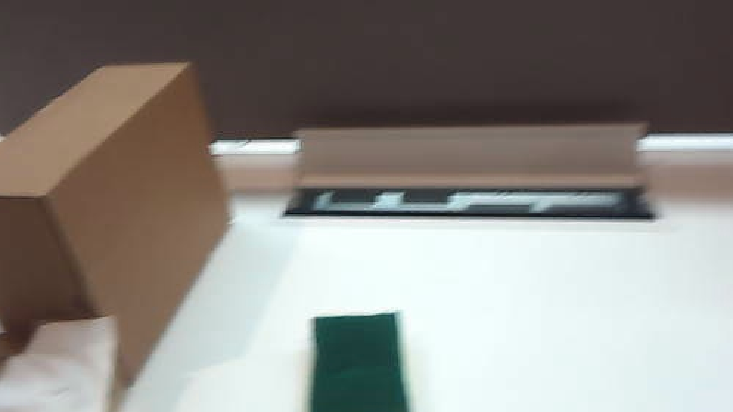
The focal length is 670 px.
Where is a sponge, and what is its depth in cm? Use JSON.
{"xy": [359, 393], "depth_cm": 45.2}
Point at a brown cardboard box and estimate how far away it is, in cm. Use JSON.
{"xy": [93, 213], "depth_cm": 46.8}
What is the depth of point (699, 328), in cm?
51.3
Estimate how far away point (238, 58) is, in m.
0.753
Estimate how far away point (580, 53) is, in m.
0.691
